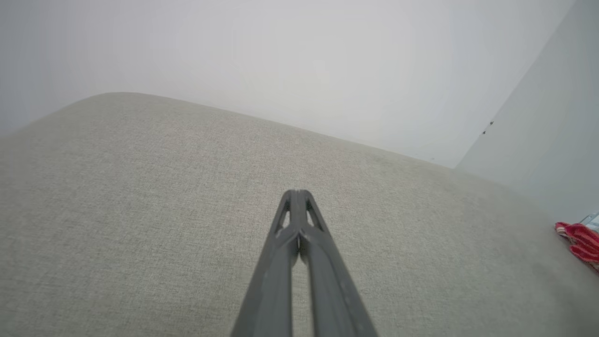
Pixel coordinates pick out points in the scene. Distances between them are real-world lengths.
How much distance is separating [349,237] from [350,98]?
1.642 feet

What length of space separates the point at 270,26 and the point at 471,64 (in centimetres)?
56.9

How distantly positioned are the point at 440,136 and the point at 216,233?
78.6cm

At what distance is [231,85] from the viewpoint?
633 mm

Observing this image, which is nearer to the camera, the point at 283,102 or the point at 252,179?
the point at 252,179

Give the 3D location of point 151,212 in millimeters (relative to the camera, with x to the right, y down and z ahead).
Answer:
(-147, 52, 228)

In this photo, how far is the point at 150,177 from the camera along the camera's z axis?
267mm

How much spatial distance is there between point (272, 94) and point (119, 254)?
0.54 meters

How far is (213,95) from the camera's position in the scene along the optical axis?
0.64 m

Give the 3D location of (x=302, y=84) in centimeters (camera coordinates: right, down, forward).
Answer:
(1.0, -21.6, 64.5)

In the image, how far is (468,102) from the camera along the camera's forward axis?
70.4 cm

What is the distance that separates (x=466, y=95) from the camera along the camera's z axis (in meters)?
0.69

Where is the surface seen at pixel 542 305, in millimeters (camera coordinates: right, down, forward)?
(307, 183, 269)

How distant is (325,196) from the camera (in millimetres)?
312

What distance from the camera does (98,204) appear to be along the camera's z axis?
0.22 metres

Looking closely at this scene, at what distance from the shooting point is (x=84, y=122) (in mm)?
337

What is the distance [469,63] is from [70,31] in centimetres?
105.0

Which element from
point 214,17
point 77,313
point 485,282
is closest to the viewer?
point 77,313

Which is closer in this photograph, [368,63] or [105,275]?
[105,275]

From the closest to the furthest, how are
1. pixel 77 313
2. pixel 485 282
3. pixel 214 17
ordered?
pixel 77 313 → pixel 485 282 → pixel 214 17

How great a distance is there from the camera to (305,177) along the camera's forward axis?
1.108 feet

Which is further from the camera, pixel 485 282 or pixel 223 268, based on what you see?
pixel 485 282

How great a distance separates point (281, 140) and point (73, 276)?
32.1 cm
